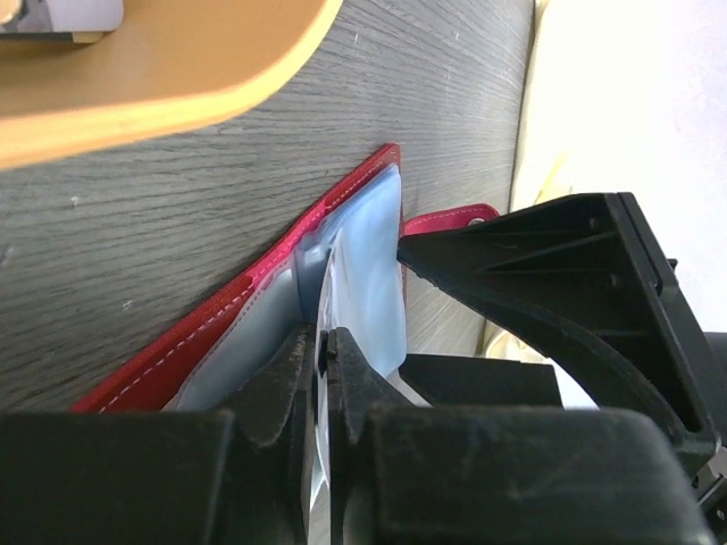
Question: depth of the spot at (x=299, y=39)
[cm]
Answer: 5.4

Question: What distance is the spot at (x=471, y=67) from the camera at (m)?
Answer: 0.282

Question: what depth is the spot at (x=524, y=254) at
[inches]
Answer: 7.0

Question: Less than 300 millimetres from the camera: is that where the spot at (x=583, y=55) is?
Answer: No

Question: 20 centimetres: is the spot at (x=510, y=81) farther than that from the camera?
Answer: Yes

